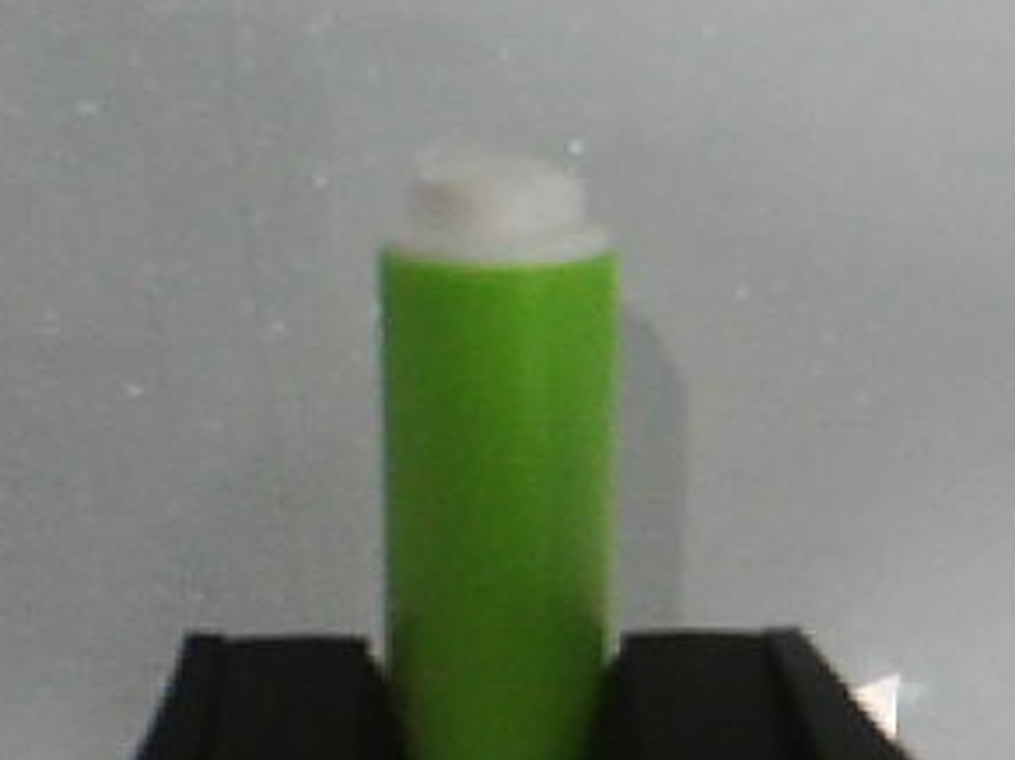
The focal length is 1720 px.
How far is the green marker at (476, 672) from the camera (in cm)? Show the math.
Physical span: about 1.3 cm
Endpoints: (393, 672), (600, 672)
Span in pixels = 600 - 393 = 207 px
Depth = focal length * physical span / span in pixels = 1720 * 1.3 / 207 = 10.8 cm
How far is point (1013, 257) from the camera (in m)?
0.138
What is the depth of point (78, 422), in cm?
13.7
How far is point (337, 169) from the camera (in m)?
0.135
